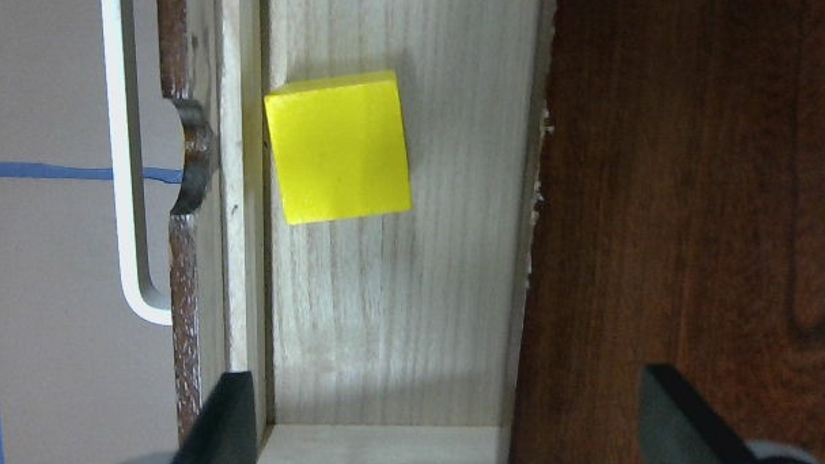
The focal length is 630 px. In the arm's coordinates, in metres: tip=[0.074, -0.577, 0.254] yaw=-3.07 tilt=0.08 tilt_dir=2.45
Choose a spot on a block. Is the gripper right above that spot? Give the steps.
Block: at (337, 134)
Spot straight below the gripper: (405, 232)
Error right in the picture ≈ -0.027 m
Error up in the picture ≈ 0.053 m
Picture right, in the arm's axes = (cos(yaw), sin(yaw)) = (cos(-3.07), sin(-3.07)) = (-0.997, -0.072)
Picture up, in the arm's axes = (-sin(yaw), cos(yaw)) = (0.072, -0.997)
Move = error right · picture right + error up · picture up = -0.027 · (-0.997, -0.072) + 0.053 · (0.072, -0.997) = (0.031, -0.051) m
Goal = tip + move = (0.074, -0.577) + (0.031, -0.051) = (0.105, -0.628) m
Distance to move = √(0.031² + (-0.051)²) = 0.060 m
Lined up (within 0.02 m)? 0.060 ≥ 0.02, so no
